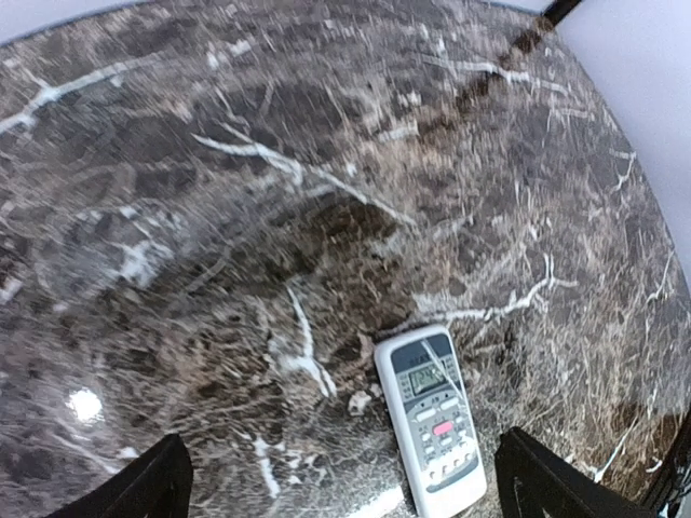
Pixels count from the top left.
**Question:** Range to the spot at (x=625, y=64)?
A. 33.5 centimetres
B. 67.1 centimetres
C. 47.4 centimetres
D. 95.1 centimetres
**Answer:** C

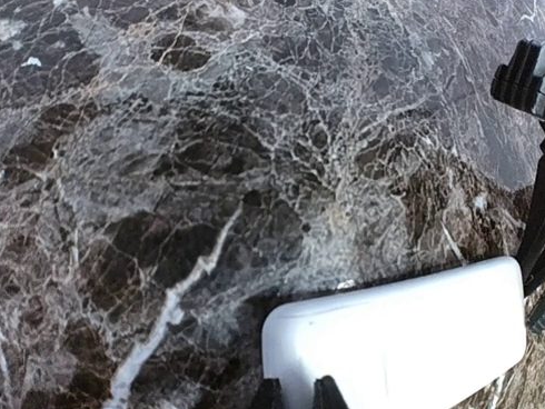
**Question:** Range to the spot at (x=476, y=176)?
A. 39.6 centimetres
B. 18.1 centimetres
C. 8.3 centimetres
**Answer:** B

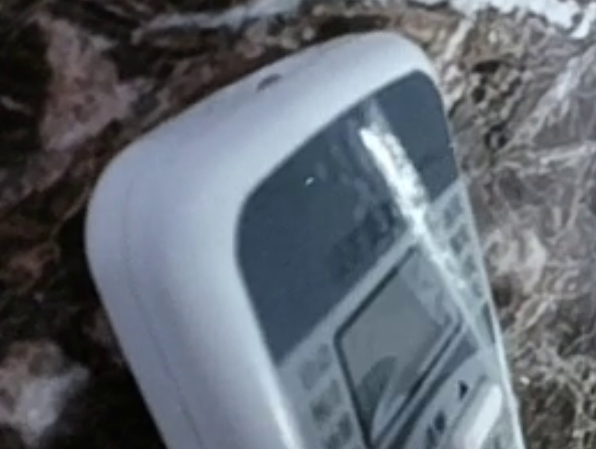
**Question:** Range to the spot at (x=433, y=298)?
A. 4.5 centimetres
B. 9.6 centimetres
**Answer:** B

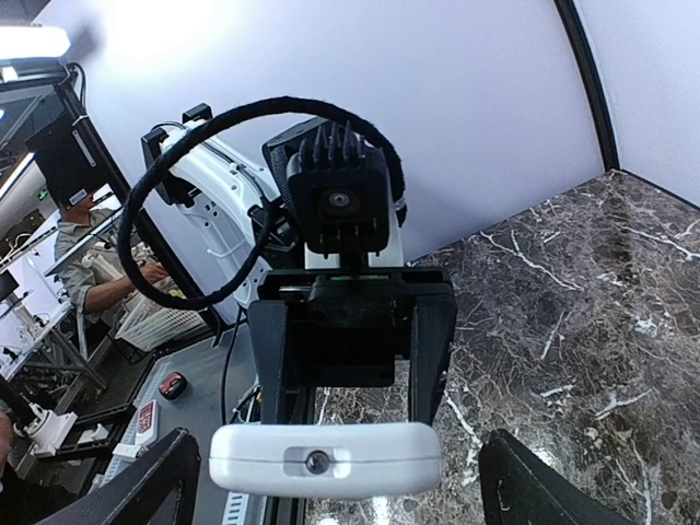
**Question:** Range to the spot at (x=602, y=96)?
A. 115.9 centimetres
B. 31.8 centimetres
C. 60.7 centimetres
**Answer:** C

